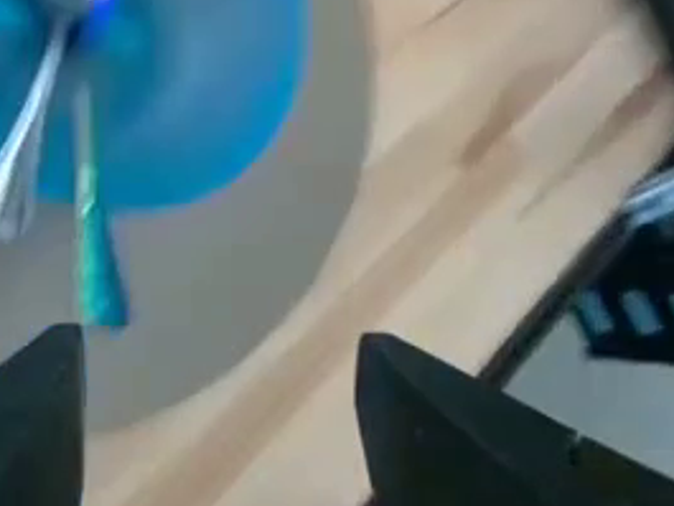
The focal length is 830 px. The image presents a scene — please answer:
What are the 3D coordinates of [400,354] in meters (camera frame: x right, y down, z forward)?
(0.007, 0.012, 0.101)

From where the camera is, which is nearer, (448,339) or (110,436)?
(110,436)

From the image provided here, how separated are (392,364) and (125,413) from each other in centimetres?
29.2

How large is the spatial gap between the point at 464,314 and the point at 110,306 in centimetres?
28.4

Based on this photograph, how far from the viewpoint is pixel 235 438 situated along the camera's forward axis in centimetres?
40.4

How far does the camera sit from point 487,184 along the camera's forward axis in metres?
0.521

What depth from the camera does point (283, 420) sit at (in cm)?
42.2

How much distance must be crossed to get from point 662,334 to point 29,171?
2.146 ft

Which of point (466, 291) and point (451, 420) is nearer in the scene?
point (451, 420)

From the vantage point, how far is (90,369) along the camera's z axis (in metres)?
0.354

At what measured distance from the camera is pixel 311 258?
43.4cm

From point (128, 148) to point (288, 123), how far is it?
0.347 ft

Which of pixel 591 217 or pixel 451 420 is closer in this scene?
pixel 451 420

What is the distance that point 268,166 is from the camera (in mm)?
417

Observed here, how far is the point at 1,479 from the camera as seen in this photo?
63 millimetres

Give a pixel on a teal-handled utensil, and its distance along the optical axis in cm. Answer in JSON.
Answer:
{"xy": [97, 232], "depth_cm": 27.5}

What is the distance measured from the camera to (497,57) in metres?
0.532

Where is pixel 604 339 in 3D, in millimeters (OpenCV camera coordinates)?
(242, 80, 845)
